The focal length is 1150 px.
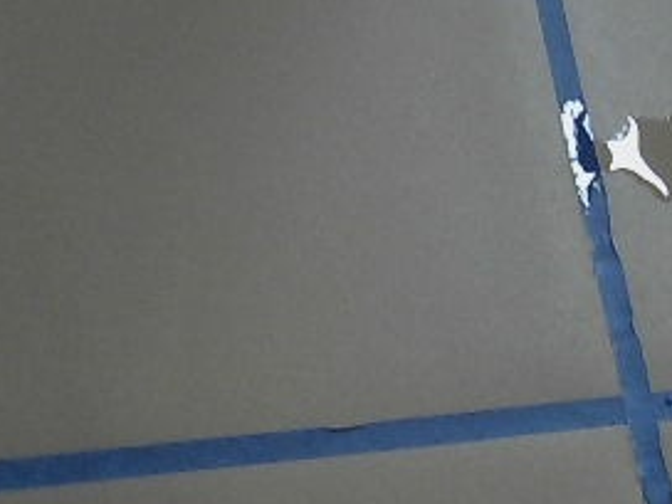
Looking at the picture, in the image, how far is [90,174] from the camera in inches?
15.73

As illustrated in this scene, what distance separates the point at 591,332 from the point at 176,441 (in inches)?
5.46

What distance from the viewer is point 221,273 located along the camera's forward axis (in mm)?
384

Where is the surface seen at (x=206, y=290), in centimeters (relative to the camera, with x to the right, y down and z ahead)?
(-4.2, 1.3, 38.1)

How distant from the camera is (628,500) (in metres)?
0.35

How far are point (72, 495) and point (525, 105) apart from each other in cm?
20.3

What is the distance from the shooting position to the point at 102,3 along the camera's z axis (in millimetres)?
429

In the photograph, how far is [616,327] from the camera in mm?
376

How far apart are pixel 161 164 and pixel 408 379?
0.11 meters

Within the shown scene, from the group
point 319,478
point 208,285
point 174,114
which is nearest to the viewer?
point 319,478

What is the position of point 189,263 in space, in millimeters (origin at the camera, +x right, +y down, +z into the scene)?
(-48, 4, 386)

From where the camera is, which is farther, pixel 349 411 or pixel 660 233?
pixel 660 233

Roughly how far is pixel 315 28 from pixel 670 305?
0.16 m

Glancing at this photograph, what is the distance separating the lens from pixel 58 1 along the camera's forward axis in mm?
429

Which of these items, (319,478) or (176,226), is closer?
(319,478)

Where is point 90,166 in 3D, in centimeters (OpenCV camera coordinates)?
(-8.2, -2.8, 40.1)

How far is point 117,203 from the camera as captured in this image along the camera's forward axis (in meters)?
0.40

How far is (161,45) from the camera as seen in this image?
42.2 centimetres

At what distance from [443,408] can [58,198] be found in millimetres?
146

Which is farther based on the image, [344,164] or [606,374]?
[344,164]

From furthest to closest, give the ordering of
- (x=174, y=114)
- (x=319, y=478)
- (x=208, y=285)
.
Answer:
1. (x=174, y=114)
2. (x=208, y=285)
3. (x=319, y=478)

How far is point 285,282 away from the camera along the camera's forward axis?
383mm

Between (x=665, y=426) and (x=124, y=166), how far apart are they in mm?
200
